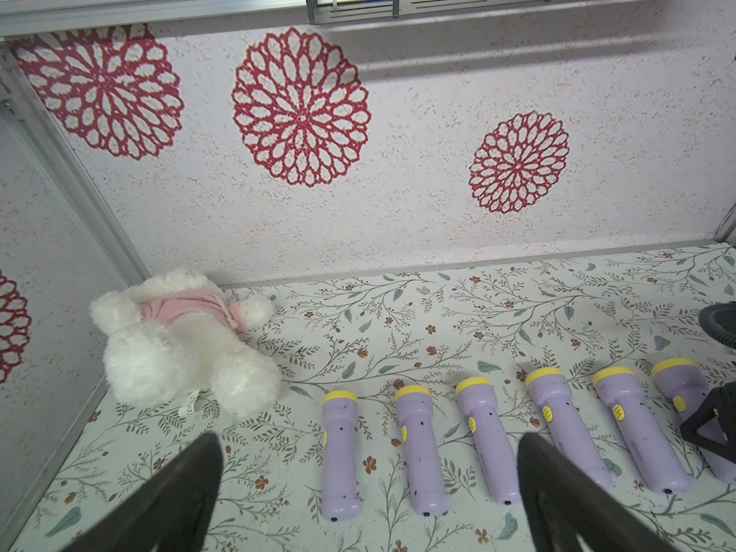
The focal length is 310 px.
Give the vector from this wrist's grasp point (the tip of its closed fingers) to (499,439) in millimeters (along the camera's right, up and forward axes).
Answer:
(144, -119, 244)

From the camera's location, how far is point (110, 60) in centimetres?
43.4

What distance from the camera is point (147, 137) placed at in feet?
1.629

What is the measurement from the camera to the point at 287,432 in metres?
0.404

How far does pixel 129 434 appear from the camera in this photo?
0.422 metres

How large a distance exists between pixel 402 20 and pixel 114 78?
414 millimetres

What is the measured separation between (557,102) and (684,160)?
0.900 ft

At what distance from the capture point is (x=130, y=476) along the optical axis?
0.383m

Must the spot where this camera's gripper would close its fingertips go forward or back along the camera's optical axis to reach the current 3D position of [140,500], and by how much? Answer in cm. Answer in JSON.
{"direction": "back", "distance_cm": 2.4}

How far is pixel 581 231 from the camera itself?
60.3cm

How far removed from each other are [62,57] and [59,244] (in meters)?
0.248

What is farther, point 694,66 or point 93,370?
point 93,370

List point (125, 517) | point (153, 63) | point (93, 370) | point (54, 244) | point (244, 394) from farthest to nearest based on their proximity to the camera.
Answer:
point (93, 370), point (54, 244), point (153, 63), point (244, 394), point (125, 517)

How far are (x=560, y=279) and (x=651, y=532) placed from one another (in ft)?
1.892

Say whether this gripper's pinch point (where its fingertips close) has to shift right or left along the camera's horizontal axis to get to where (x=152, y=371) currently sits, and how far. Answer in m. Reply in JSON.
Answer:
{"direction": "left", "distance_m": 0.206}

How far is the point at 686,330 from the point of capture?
0.456 meters

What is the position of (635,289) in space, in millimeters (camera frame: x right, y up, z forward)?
(460, -21, 520)

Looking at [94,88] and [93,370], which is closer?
[94,88]

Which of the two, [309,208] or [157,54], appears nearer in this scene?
[157,54]

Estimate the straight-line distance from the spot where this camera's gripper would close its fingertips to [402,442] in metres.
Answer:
0.321

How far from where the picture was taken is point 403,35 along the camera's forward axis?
412mm

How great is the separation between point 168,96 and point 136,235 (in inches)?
10.59

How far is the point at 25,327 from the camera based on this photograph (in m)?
0.436

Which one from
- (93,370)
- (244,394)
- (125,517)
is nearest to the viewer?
(125,517)

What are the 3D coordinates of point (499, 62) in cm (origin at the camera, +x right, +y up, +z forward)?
(18.5, 28.1, 42.8)

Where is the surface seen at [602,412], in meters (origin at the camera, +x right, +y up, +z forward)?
(0.298, -0.162, 0.386)

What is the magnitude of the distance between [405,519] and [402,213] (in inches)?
16.94
